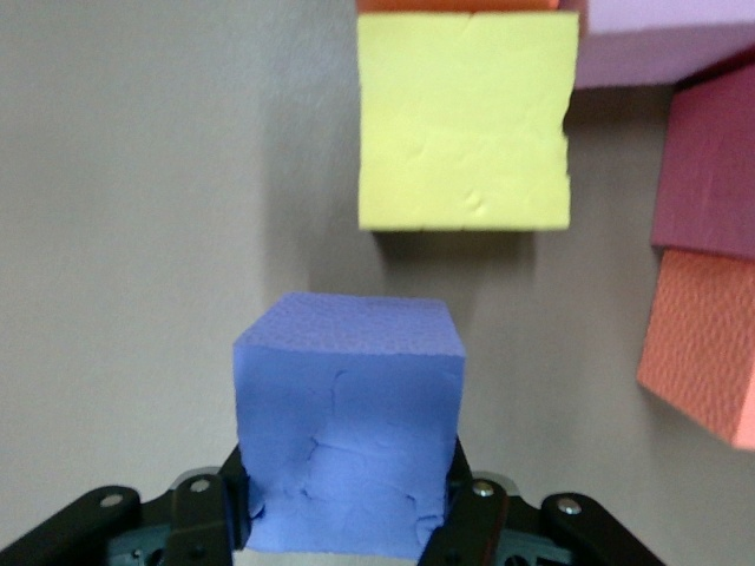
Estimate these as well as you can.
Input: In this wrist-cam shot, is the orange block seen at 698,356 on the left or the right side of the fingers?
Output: right
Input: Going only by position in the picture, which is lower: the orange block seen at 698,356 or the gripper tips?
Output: the gripper tips
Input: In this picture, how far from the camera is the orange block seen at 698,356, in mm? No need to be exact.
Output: 164 mm
